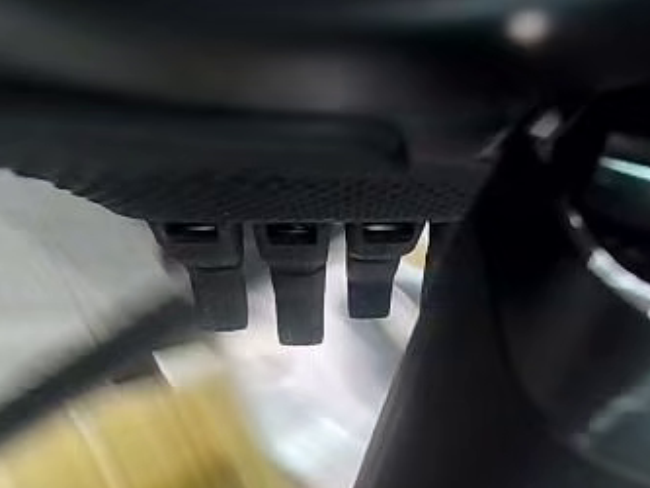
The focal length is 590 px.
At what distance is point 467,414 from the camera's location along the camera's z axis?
68mm

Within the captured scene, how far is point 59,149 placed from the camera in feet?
0.216

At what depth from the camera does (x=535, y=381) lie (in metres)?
0.061

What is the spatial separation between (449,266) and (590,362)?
1.9 cm

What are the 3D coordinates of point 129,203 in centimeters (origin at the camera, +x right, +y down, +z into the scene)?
(-2.6, -0.5, 8.4)

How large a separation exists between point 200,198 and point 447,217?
3.6cm

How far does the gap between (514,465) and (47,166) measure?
0.062 m

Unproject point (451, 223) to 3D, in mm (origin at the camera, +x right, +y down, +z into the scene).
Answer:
(21, -3, 97)

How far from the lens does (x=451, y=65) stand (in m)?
0.052

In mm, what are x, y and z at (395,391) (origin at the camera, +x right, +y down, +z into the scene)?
(10, 20, 80)

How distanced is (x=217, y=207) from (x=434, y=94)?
42mm

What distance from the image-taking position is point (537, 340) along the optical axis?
0.060 meters

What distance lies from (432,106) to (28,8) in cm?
3.5

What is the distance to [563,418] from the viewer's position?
0.060m

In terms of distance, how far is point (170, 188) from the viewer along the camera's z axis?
0.078 metres

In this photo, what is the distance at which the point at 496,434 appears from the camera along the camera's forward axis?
0.065 m

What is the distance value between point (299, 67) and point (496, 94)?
0.059 feet

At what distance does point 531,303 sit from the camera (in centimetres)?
6.0
